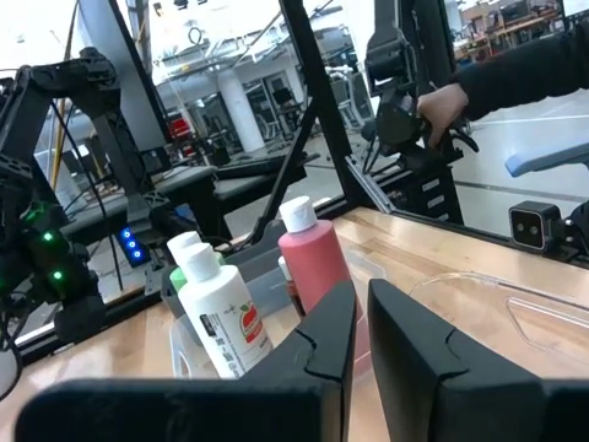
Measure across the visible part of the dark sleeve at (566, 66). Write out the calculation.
Physical span: about 7.6 cm
Endpoints: (553, 35), (576, 88)
Span in pixels = sqrt((576 - 553)^2 + (88 - 35)^2) = 58 px
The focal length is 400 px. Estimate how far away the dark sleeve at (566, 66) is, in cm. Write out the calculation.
Distance = focal length * physical span / span in pixels = 400 * 7.6 / 58 = 52.4 cm
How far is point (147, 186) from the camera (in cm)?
70.1
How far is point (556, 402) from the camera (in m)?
0.035
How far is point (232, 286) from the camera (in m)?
0.305
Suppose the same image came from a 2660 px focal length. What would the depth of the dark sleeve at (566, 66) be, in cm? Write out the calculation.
Distance = focal length * physical span / span in pixels = 2660 * 7.6 / 58 = 348.6 cm
